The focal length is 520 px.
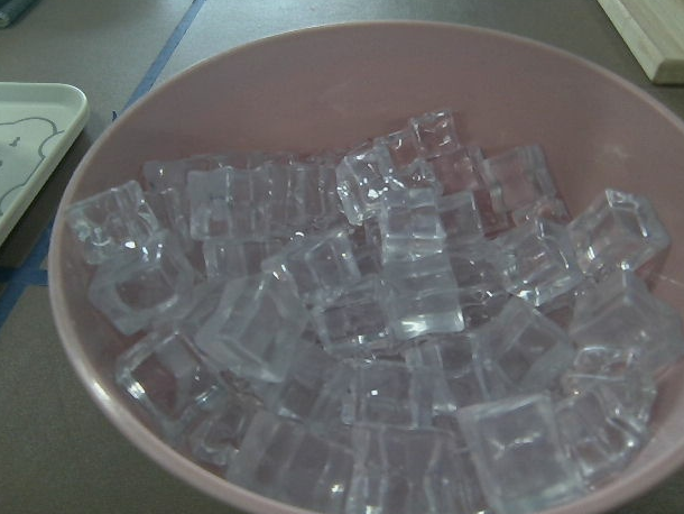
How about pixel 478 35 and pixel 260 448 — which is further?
pixel 478 35

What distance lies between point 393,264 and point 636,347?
3.23 inches

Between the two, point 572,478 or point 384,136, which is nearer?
point 572,478

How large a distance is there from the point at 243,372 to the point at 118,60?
339mm

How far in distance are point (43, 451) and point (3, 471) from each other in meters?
0.015

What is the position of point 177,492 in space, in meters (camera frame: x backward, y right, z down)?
(-0.193, -0.061, 0.087)

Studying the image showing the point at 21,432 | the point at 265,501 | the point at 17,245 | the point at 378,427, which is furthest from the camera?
the point at 17,245

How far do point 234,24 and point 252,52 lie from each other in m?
0.243

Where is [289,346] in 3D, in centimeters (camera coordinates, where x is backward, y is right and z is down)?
(-16.7, -1.7, 2.9)

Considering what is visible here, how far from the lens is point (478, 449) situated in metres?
0.131

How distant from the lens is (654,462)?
106 mm

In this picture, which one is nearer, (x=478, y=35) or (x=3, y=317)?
(x=478, y=35)

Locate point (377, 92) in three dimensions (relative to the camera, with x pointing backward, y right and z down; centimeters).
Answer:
(-23.7, 1.6, -7.5)

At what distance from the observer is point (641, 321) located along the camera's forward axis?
0.494 ft

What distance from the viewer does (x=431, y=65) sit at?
8.88 inches

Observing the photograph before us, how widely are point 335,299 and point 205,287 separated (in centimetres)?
4.6

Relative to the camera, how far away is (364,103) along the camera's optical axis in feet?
0.787

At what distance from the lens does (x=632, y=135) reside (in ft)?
0.600

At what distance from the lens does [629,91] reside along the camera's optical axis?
0.596 ft

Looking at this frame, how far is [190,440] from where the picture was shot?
14.5 cm

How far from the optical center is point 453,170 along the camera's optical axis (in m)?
0.232

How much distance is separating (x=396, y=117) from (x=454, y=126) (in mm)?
27

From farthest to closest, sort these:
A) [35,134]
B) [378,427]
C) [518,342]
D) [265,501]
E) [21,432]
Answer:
1. [35,134]
2. [21,432]
3. [518,342]
4. [378,427]
5. [265,501]
